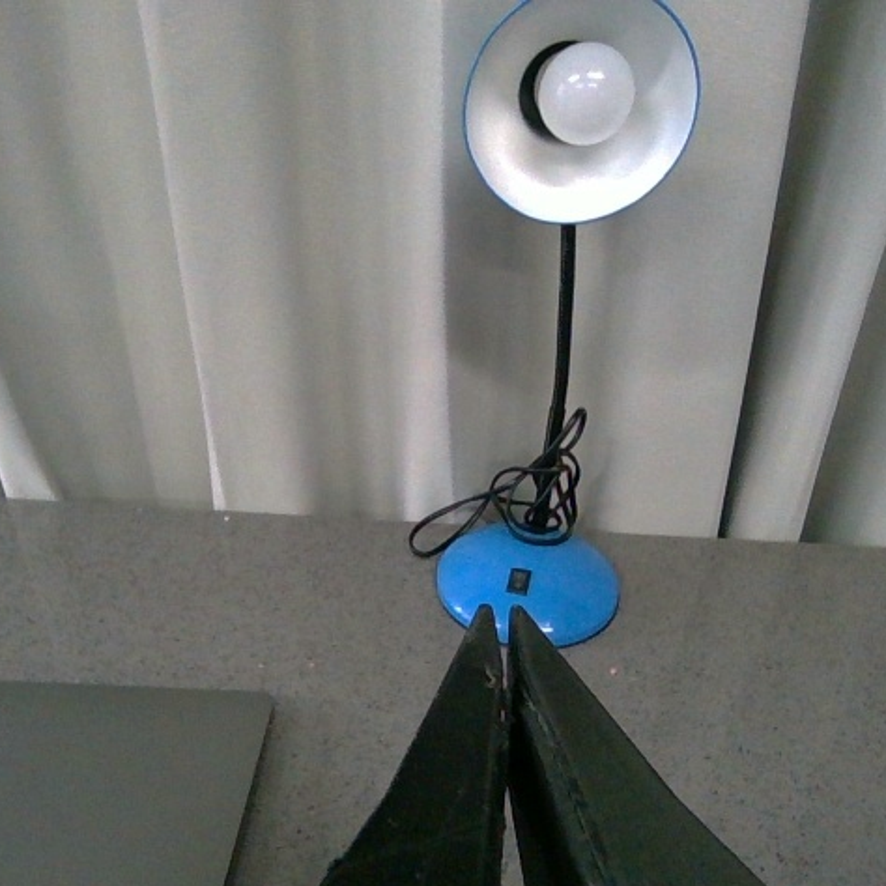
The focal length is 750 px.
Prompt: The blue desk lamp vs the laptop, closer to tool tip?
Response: The blue desk lamp

